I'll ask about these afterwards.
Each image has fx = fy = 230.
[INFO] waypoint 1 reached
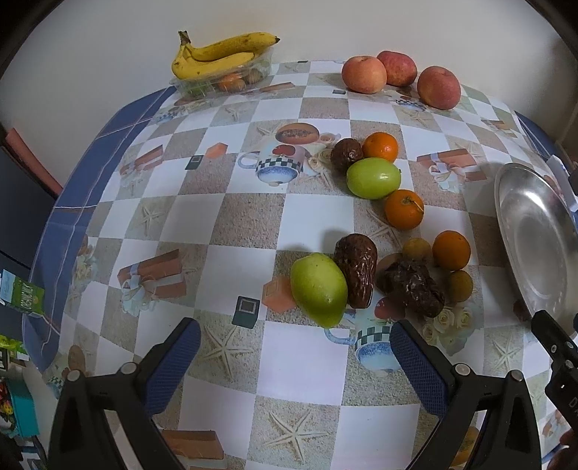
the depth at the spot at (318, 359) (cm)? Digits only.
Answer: 15.1
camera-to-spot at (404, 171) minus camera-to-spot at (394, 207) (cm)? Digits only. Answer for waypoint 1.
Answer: 4.5
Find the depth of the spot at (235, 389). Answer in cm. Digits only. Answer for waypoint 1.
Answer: 14.6
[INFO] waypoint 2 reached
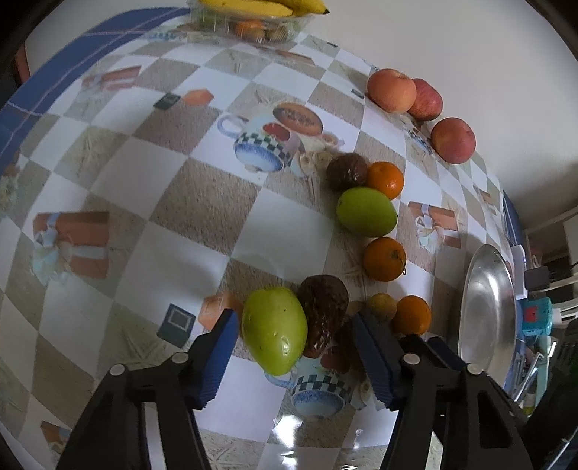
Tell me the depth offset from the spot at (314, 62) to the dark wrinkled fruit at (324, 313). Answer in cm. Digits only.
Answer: -13.8
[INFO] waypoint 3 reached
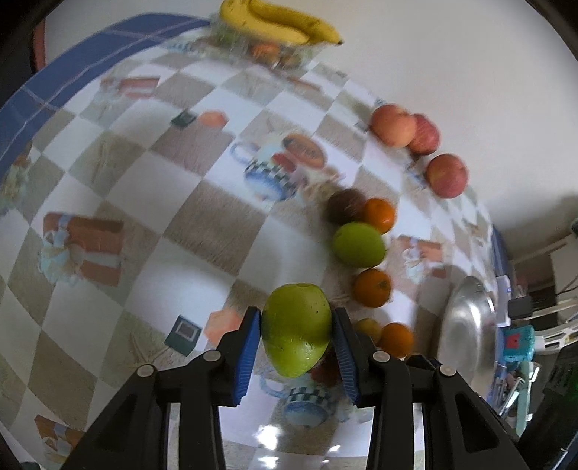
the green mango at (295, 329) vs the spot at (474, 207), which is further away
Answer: spot at (474, 207)
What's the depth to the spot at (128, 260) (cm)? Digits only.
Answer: 13.6
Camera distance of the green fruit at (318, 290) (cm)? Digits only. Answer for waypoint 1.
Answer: 14.3
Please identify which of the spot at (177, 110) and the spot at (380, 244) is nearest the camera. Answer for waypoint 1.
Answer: spot at (380, 244)
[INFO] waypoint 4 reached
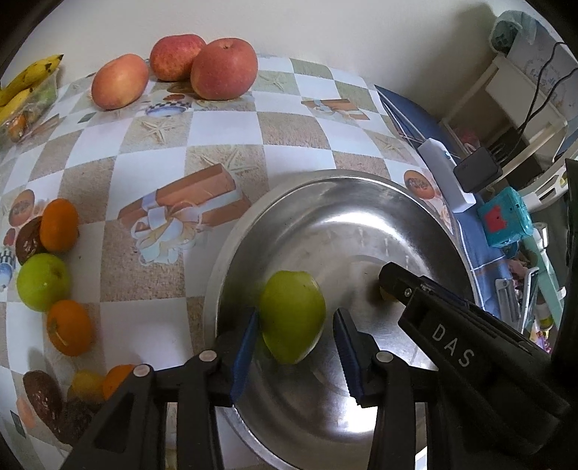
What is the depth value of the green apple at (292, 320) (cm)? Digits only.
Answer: 10.8
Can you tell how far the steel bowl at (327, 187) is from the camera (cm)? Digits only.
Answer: 16.3
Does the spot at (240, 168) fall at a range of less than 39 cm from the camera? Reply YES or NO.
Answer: YES.
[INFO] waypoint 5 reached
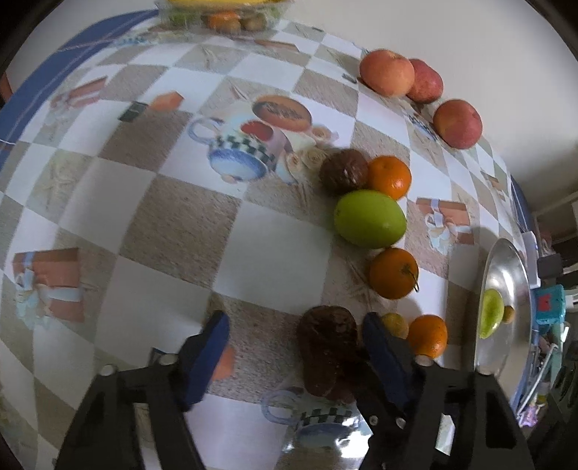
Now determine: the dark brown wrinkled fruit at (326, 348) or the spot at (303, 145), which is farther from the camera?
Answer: spot at (303, 145)
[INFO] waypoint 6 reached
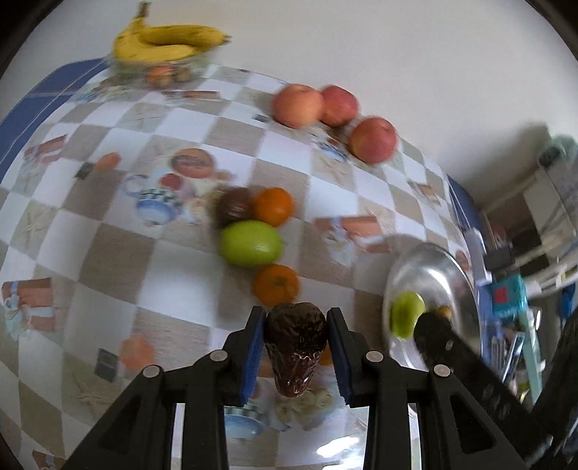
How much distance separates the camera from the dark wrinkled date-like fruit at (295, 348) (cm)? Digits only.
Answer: 9.7
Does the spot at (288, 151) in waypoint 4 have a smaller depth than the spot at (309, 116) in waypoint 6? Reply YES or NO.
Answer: YES.
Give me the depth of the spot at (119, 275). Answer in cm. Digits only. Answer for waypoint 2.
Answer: 12.1
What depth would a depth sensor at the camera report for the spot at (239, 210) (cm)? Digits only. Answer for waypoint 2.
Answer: 16.3
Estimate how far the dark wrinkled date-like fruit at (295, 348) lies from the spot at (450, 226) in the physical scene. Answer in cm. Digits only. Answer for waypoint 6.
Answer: 40.2
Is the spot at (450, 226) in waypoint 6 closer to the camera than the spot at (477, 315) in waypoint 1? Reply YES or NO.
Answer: NO.
